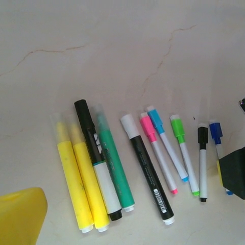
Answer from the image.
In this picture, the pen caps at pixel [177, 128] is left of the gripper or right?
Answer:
right
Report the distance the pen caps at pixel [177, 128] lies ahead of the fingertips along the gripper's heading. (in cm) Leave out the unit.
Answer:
18.6
